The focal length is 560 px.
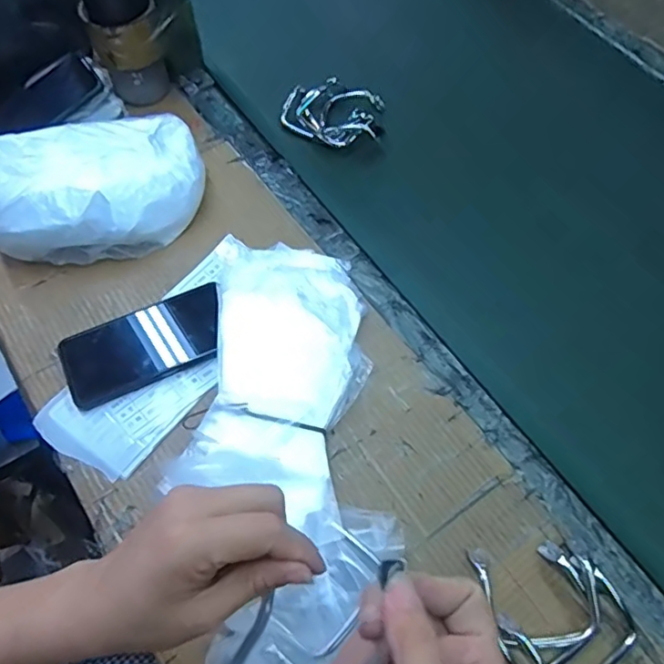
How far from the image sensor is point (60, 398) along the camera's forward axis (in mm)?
521

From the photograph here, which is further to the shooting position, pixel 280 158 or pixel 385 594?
pixel 280 158

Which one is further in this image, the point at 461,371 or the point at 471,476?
the point at 461,371

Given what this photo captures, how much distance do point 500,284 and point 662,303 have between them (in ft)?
0.601

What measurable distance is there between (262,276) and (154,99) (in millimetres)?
338

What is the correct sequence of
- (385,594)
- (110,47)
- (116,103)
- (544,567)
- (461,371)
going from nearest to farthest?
(385,594)
(544,567)
(461,371)
(110,47)
(116,103)

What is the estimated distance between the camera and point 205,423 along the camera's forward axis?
1.571 ft

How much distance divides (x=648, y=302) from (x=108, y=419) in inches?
23.78

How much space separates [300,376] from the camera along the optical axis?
1.645 ft

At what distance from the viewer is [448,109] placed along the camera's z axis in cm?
67.2

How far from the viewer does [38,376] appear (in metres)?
0.533

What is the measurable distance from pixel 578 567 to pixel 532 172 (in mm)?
455

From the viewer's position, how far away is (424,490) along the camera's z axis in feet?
1.607

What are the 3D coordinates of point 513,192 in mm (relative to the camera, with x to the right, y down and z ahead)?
(222, -171, 693)

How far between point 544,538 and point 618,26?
0.731 m

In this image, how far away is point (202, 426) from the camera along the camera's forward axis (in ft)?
1.568

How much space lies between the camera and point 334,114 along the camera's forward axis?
0.698 meters

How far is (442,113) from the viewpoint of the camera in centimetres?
67.2

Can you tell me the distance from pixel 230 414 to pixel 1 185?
31.2 cm

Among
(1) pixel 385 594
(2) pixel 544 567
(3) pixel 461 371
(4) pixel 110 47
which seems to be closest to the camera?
(1) pixel 385 594

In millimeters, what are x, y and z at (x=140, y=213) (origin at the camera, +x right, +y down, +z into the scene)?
(-194, -120, 575)

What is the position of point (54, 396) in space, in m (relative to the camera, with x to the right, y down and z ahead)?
(-0.257, 0.060, 0.521)

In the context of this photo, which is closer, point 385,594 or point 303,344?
point 385,594
